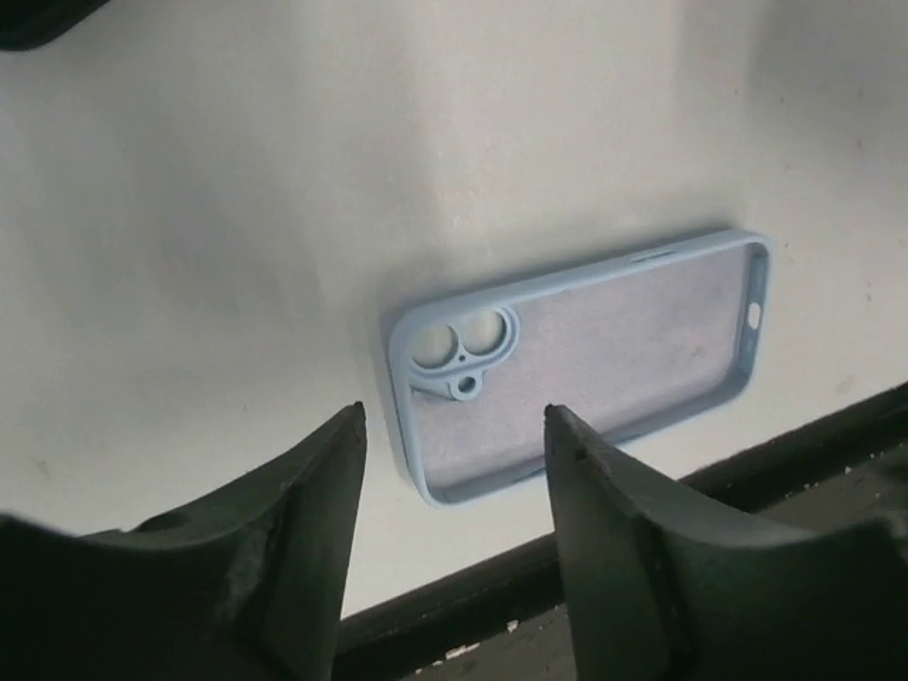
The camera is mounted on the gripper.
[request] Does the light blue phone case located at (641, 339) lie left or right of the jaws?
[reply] Right.
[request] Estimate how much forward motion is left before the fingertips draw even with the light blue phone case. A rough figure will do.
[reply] 55 millimetres.
